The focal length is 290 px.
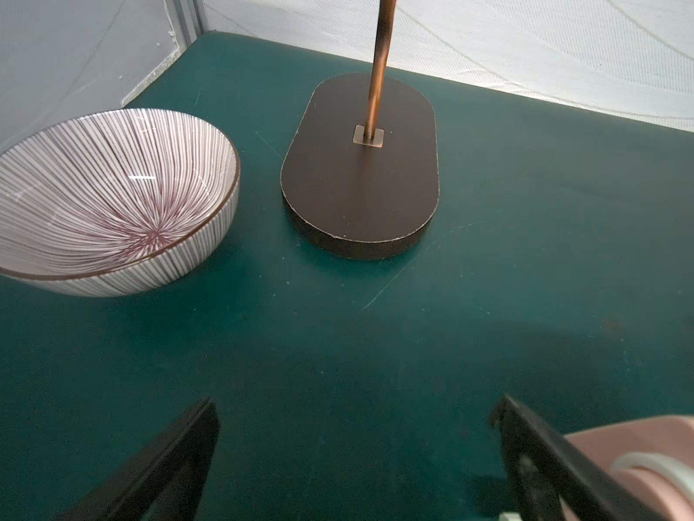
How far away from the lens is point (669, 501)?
0.08 m

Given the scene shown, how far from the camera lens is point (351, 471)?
0.442 feet

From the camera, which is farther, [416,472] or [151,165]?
[151,165]

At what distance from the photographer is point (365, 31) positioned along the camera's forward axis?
34.9 cm

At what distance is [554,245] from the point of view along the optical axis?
221 millimetres

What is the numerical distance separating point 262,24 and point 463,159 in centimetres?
30.0

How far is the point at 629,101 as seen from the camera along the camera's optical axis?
0.34m

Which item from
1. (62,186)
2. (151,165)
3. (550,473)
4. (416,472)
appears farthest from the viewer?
(151,165)

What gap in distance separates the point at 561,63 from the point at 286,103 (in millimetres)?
326

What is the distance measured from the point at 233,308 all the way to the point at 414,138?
0.630ft

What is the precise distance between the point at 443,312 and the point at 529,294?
2.58 inches

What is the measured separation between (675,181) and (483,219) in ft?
0.76

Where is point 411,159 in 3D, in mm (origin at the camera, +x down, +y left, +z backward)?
(-76, -53, -232)

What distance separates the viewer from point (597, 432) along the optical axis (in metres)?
0.11

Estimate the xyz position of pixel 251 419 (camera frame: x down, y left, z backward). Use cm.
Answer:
(7.0, 4.5, -14.3)

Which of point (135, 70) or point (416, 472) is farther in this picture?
point (135, 70)

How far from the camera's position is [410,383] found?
0.16 meters

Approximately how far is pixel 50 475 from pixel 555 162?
404mm

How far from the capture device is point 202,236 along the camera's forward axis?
0.442 ft

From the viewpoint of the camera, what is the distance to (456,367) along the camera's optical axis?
0.539ft

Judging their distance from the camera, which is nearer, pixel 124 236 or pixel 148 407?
pixel 148 407

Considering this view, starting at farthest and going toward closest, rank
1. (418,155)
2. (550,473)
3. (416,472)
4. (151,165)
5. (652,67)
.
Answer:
1. (652,67)
2. (418,155)
3. (151,165)
4. (416,472)
5. (550,473)

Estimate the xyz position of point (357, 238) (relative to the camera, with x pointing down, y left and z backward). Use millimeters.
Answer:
(-14, -7, -184)
